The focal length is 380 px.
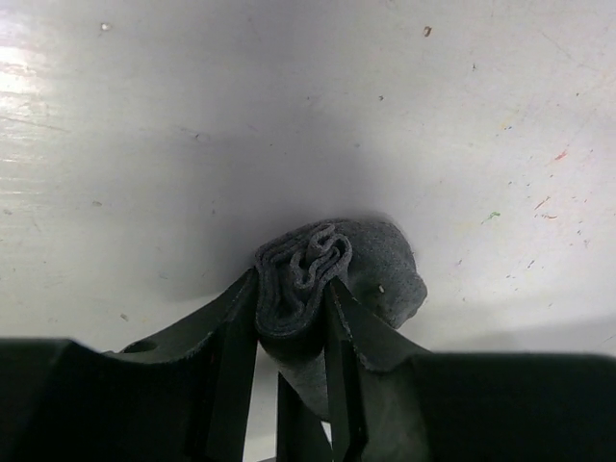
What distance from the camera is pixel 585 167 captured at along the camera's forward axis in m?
0.18

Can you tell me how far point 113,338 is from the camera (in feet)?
0.48

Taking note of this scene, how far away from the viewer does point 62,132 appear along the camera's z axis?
0.10 m

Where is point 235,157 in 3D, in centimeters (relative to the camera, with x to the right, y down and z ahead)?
(-2.2, -2.4, 11.8)

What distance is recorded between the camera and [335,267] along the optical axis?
0.14m

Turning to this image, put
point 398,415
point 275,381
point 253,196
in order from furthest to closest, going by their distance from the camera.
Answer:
point 275,381, point 253,196, point 398,415

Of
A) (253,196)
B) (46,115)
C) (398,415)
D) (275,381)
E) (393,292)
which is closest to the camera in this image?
(398,415)

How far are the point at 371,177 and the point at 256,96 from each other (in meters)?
0.05

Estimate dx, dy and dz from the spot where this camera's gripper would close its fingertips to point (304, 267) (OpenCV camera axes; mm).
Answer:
(5, -5, -7)

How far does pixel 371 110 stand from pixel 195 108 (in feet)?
0.18

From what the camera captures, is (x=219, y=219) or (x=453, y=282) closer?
(x=219, y=219)

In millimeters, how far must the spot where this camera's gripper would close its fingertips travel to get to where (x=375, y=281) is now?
36

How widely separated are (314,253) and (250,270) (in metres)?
0.02

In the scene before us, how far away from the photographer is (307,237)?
0.14 m

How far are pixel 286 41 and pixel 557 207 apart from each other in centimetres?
17.4

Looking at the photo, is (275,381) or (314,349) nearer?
(314,349)

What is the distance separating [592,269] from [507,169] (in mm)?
161

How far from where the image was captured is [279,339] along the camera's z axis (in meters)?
0.13

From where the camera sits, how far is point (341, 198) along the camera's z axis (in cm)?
14.3

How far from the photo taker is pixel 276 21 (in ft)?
0.32

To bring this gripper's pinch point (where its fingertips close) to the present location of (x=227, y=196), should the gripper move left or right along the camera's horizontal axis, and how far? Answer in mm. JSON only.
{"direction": "left", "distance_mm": 20}

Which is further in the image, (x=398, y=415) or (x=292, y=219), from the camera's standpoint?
(x=292, y=219)

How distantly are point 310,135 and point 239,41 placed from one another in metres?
0.04

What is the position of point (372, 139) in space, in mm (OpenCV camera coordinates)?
(23, -33, 131)

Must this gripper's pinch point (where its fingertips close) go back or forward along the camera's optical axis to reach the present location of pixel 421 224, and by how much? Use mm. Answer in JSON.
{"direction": "forward", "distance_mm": 20}

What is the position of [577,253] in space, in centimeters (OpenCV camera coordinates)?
(17.6, 1.3, 24.1)

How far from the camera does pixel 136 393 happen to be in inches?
1.69
